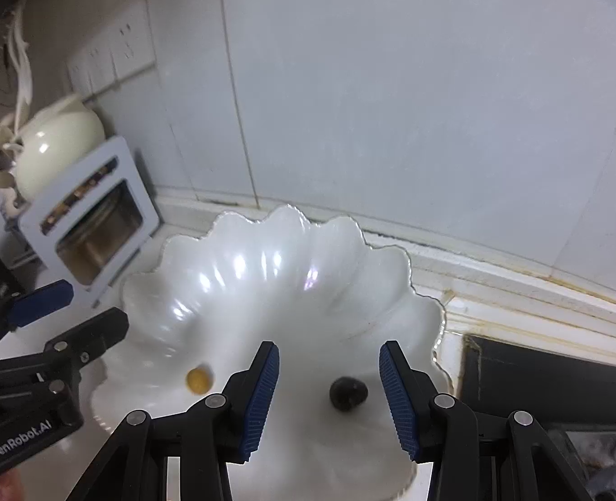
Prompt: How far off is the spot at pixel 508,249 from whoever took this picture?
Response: 22.1 cm.

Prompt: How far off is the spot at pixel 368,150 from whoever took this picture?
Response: 22.5 cm.

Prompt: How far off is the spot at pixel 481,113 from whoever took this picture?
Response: 15.9 cm.

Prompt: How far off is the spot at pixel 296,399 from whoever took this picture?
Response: 20.4 cm.

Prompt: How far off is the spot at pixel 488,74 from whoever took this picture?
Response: 13.6 cm.

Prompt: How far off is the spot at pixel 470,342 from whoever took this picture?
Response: 22.0 cm.

